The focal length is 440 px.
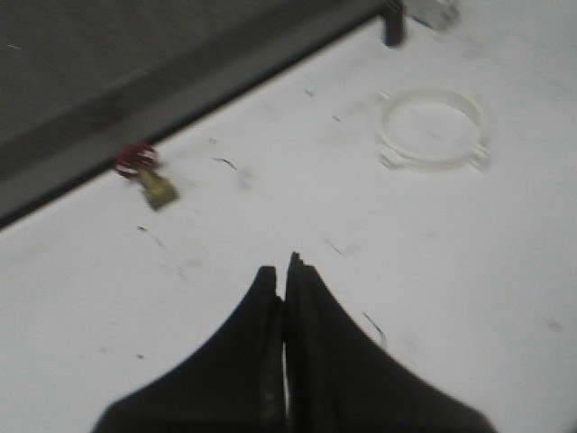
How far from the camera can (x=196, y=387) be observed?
0.065m

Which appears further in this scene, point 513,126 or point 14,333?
point 513,126

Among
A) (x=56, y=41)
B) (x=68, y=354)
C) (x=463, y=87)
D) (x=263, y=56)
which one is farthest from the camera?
(x=263, y=56)

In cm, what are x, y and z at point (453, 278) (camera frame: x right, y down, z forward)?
(14.6, 7.3, 39.6)

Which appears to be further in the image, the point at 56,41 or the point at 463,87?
the point at 463,87

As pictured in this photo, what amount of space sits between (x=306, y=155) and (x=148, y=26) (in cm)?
23.2

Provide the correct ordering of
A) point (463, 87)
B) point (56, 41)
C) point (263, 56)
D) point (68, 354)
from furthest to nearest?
point (263, 56)
point (463, 87)
point (56, 41)
point (68, 354)

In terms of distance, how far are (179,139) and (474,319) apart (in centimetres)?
40.4

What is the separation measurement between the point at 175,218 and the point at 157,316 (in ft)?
0.381

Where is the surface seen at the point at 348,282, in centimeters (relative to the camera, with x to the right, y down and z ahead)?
(5.5, 8.0, 41.0)

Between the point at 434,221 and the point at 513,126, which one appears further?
the point at 513,126

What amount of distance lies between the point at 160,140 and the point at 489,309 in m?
0.432

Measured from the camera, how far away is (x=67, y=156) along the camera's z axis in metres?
0.527

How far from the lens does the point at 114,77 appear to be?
51.0 cm

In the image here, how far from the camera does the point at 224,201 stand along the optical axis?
1.636 feet

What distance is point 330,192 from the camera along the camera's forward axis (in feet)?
1.586

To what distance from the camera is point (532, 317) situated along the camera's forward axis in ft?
1.192

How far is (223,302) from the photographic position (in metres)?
0.417

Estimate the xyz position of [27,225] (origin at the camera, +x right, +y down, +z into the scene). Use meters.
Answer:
(-0.306, 0.034, 0.522)

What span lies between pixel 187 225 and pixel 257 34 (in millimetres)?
269

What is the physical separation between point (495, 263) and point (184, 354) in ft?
0.943

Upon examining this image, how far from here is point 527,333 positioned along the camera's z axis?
1.168 ft

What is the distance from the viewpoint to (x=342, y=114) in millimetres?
565
